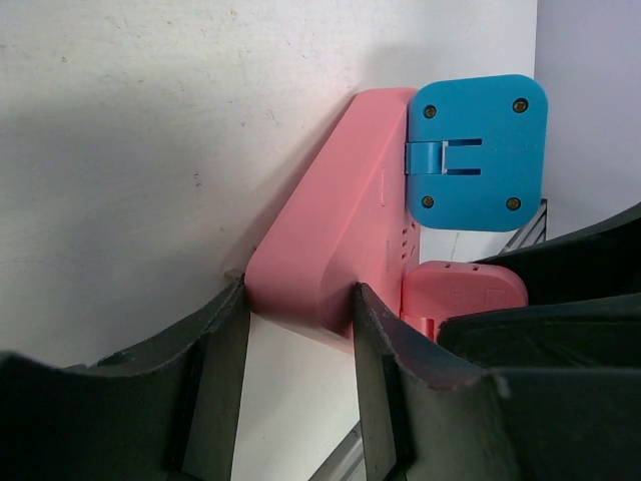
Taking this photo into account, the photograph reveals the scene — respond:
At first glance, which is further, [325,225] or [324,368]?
[324,368]

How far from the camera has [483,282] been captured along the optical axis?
17.6cm

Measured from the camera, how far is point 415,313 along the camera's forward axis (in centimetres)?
19.6

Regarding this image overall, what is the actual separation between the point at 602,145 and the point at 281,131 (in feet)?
1.708

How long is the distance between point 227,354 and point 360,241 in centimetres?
6.5

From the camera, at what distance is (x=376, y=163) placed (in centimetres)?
15.7

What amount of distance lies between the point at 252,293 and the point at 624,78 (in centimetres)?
55.6

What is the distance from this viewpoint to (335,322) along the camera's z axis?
0.136 m

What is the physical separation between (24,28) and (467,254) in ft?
1.133

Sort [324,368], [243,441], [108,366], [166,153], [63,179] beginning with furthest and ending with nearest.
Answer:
[324,368] > [243,441] > [166,153] > [63,179] > [108,366]

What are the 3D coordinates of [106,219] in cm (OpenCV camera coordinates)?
(-6.6, -0.7, 12.0)

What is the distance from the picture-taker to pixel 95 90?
11.3 cm

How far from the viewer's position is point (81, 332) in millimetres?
119

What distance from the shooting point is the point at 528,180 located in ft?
0.532

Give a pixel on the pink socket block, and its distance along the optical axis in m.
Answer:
(336, 251), 0.133 m

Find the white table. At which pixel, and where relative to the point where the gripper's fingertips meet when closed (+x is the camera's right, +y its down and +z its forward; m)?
[150, 120], offset (-0.049, -0.057, -0.023)

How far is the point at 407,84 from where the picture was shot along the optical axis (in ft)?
0.798

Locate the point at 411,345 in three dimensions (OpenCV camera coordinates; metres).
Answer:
(0.021, 0.023, 0.087)

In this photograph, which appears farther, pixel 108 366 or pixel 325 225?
pixel 325 225
